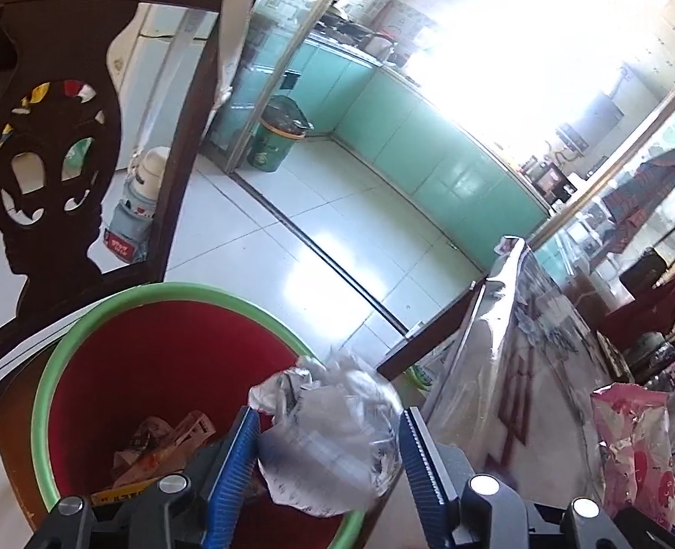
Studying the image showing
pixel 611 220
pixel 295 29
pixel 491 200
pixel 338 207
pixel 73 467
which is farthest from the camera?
pixel 491 200

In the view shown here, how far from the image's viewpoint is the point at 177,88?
1.236 meters

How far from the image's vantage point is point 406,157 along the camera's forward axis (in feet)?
8.665

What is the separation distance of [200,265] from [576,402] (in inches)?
46.02

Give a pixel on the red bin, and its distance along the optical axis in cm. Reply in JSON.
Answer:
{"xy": [191, 367], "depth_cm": 30.6}

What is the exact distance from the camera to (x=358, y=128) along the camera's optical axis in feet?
8.903

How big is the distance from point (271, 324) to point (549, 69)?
315.5cm

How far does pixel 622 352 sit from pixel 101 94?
5.012 feet

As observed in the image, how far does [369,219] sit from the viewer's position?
2146 millimetres

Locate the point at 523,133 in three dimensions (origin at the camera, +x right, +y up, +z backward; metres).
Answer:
(1.488, 1.194, -2.485)

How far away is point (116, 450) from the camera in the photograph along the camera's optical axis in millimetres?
299

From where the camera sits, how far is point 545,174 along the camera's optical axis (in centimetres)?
235.2

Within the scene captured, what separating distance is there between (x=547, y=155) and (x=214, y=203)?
8.237 feet

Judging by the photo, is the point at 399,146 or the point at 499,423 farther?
the point at 399,146

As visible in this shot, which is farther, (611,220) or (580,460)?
(611,220)

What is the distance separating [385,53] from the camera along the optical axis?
8.593 ft

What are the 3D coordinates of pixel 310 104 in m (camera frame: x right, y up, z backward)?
(-0.170, 1.152, -2.225)

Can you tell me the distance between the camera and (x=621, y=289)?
101.0 centimetres
